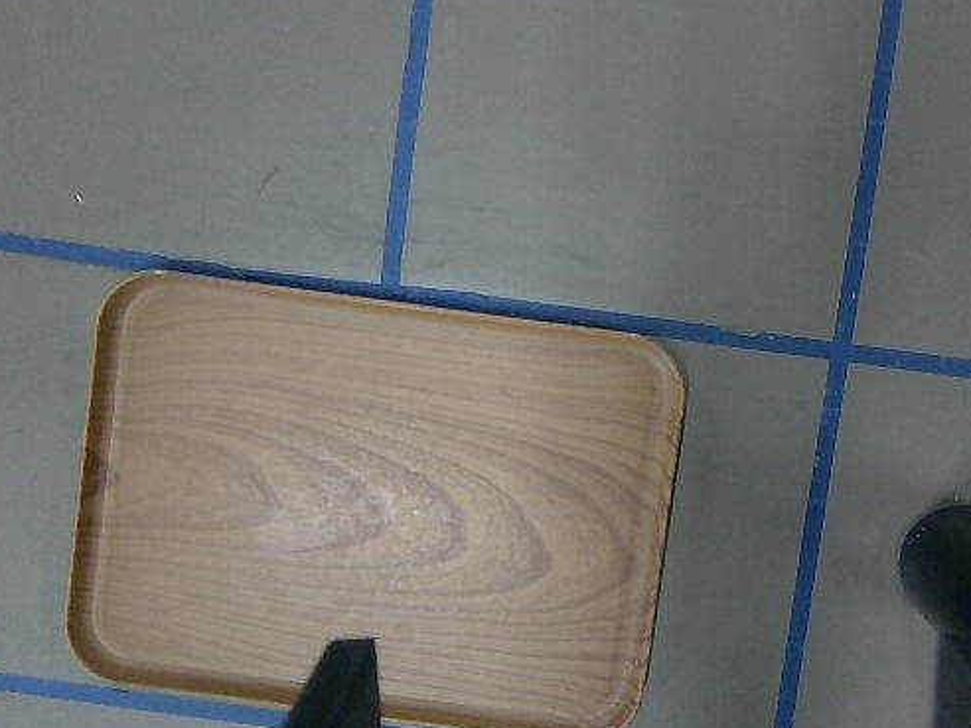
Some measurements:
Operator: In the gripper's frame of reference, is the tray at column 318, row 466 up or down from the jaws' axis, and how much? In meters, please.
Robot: You'd move 0.05m down.
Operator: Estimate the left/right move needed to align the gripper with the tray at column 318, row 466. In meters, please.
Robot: About 0.15m left.
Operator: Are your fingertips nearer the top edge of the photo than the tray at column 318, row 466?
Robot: No.
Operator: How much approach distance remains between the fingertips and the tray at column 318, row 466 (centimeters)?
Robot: I'd say 32cm.
